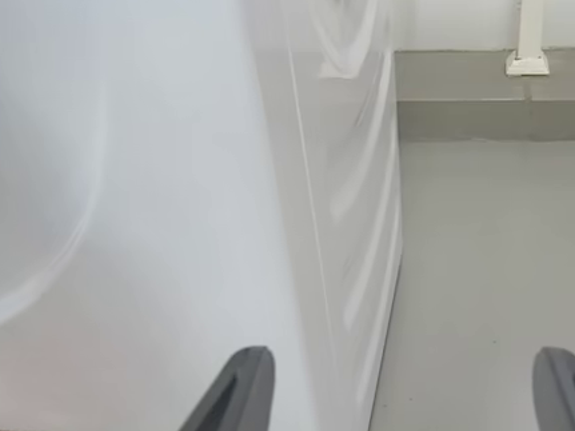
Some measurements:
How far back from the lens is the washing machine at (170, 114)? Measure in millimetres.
303 mm.
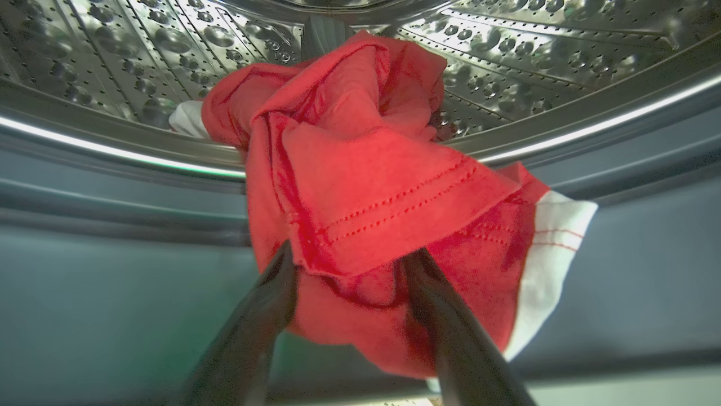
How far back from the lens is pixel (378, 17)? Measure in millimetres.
318 mm.
